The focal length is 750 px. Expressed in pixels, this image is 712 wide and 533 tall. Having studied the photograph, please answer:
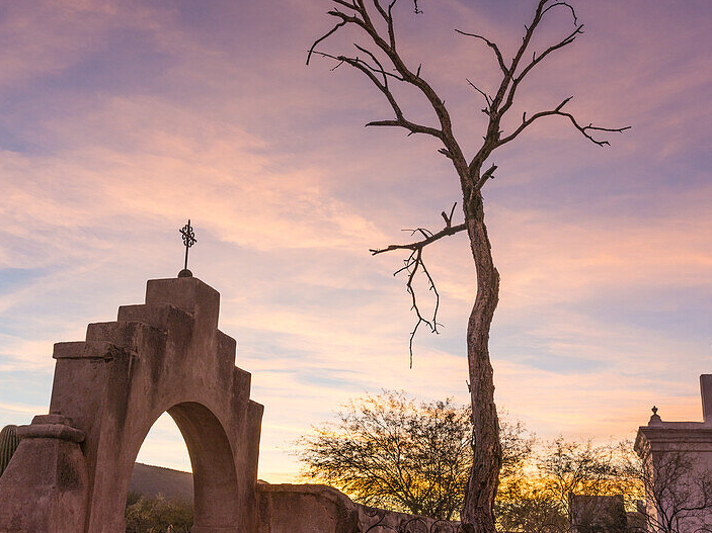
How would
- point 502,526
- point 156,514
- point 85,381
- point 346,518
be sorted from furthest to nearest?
point 156,514
point 502,526
point 346,518
point 85,381

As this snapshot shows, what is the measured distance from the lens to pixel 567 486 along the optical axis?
22.5 meters

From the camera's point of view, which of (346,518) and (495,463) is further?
(346,518)

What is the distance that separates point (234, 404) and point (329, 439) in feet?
47.3

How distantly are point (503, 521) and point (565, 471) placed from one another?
246 centimetres

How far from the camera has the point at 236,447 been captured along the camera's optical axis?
9.43 metres

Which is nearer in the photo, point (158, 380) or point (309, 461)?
point (158, 380)

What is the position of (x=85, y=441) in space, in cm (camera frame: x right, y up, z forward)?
(-235, -153, 660)

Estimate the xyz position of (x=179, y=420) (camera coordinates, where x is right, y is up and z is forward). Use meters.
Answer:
(-2.12, -1.85, 9.10)

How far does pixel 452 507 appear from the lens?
22.4 metres

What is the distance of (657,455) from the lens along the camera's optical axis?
804 inches

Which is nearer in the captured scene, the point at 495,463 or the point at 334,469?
the point at 495,463

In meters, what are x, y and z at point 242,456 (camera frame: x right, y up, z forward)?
(-1.44, -2.42, 9.62)

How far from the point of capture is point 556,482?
74.6ft

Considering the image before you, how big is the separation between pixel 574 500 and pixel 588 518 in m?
1.57

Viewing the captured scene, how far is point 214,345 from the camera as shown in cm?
885

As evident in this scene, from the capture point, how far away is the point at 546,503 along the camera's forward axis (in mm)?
21692

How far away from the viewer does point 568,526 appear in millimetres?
19518

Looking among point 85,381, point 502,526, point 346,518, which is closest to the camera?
point 85,381

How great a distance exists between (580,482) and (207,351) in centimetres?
1721

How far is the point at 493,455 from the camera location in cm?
734

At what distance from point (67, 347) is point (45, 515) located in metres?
1.49

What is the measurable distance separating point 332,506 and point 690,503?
14.2 m
